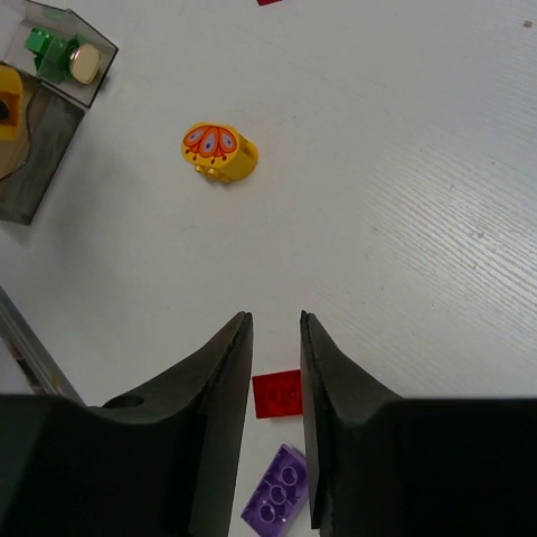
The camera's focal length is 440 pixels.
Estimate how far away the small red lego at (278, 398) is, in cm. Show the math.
Real size ≈ 3.1 cm
Edges: (276, 374), (280, 416)
Apparent size = sqrt((280 - 276)^2 + (416 - 374)^2) = 42 px
Depth = focal length * real size / apparent size = 440 * 3.1 / 42 = 32.5 cm
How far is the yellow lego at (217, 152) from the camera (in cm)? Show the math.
Real size ≈ 6.5 cm
Edges: (190, 130), (247, 175)
Apparent size = sqrt((247 - 190)^2 + (175 - 130)^2) = 73 px
Depth = focal length * real size / apparent size = 440 * 6.5 / 73 = 39.2 cm
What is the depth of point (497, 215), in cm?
30.1
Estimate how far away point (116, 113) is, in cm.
48.8
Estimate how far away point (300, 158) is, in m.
0.38
